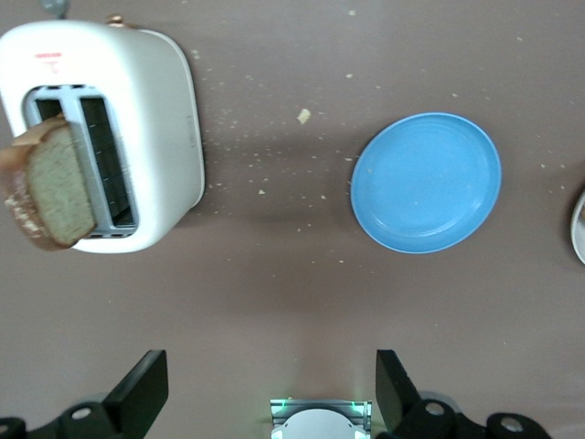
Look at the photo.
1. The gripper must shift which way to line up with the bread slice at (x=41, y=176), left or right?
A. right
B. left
B
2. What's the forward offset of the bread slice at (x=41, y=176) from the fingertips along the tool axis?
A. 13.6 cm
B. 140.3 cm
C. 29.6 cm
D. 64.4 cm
A
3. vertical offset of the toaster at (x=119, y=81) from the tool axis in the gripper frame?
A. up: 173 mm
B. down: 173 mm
A
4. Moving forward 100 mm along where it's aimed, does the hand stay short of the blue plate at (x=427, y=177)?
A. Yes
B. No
A
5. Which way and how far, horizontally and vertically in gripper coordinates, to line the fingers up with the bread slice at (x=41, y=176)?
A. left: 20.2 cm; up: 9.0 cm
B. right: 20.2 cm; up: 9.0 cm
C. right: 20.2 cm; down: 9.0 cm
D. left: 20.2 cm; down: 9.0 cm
A
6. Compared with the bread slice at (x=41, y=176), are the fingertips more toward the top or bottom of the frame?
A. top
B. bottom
B
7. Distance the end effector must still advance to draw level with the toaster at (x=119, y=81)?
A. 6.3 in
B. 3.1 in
A
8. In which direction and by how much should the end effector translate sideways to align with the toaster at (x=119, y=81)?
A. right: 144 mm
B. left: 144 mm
B
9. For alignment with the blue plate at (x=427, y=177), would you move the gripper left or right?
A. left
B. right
B
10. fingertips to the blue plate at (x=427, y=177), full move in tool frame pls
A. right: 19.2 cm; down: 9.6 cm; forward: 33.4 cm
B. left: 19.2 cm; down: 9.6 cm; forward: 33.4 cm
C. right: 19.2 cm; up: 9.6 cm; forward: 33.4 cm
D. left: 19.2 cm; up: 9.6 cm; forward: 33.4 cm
C
